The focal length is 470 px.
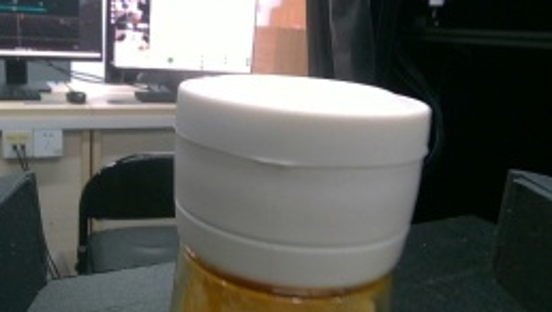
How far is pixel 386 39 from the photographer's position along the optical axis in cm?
150.7

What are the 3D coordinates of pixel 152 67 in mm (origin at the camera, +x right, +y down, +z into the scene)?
(-474, -341, 1747)

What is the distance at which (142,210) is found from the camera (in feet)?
3.05

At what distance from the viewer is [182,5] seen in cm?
174.8

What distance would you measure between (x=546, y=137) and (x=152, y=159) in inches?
41.89

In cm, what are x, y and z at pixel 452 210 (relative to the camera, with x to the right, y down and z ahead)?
(57.5, 18.0, 161.5)

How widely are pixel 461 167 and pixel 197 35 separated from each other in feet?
3.47

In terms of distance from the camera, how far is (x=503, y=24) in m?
1.36

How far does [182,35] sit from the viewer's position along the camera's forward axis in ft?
5.83

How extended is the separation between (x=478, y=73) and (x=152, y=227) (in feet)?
3.56

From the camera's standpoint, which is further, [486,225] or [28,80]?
[28,80]

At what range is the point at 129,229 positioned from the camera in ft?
4.35

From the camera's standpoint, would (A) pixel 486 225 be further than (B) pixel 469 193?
No

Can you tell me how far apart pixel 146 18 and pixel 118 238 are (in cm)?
85.9

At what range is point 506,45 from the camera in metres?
1.28

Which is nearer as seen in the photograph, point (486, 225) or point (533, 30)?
point (486, 225)

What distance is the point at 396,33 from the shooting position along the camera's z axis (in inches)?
60.07

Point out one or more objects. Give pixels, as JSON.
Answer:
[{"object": "jar", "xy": [292, 253]}]
